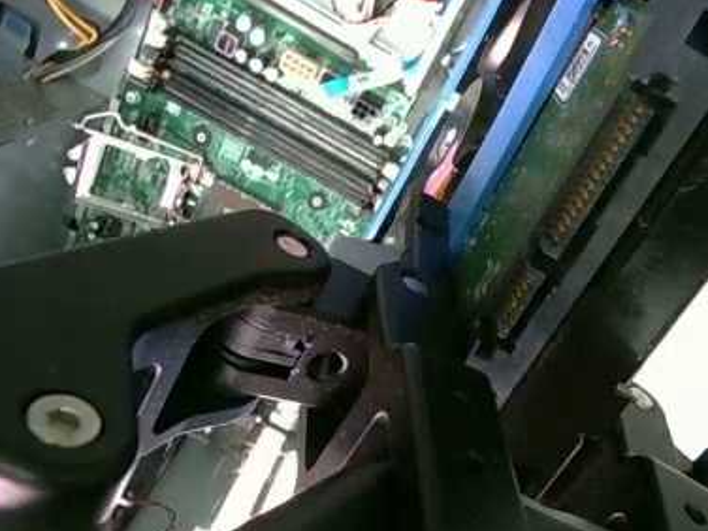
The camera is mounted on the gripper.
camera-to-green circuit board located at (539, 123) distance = 138 millimetres
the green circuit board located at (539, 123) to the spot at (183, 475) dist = 368 millimetres
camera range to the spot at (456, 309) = 128 millimetres
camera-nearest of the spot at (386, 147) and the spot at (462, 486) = the spot at (462, 486)
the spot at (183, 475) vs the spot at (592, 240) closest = the spot at (592, 240)
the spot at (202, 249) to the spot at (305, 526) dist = 44 millimetres
